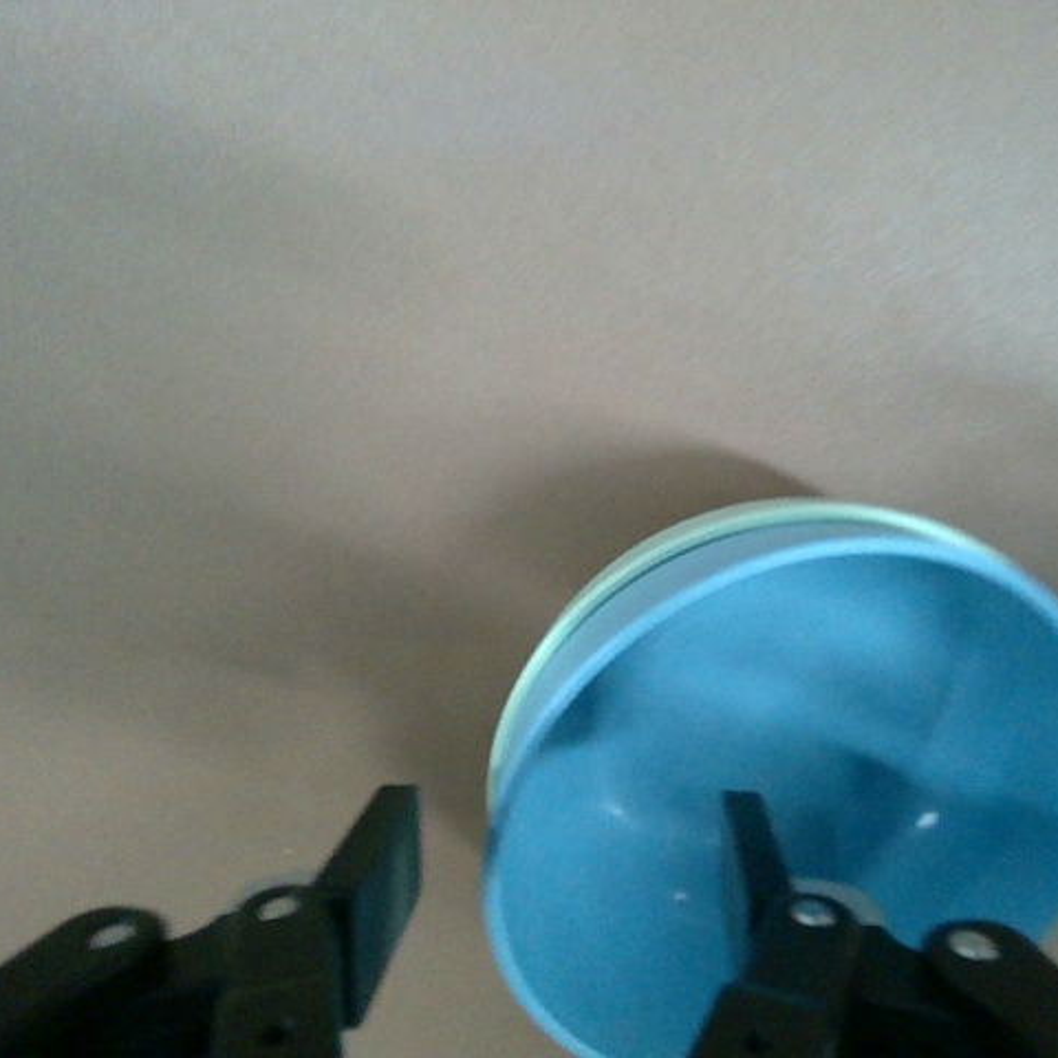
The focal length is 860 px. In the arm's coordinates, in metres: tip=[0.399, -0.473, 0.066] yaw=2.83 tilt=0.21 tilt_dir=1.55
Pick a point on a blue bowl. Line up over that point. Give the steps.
Blue bowl: at (847, 662)
Going straight down, the gripper lands at: (567, 777)
Error right in the picture ≈ 0.067 m
Error up in the picture ≈ 0.018 m
Picture right, in the arm's axes = (cos(yaw), sin(yaw)) = (cos(2.83), sin(2.83)) = (-0.952, 0.307)
Picture up, in the arm's axes = (-sin(yaw), cos(yaw)) = (-0.307, -0.952)
Move = error right × picture right + error up × picture up = 0.067 × (-0.952, 0.307) + 0.018 × (-0.307, -0.952) = (-0.069, 0.003) m
New position = tip + move = (0.399, -0.473) + (-0.069, 0.003) = (0.330, -0.470) m
Length of the move = √((-0.069)² + 0.003²) = 0.069 m
Already lined up (within 0.02 m)? 0.069 ≥ 0.02, so no
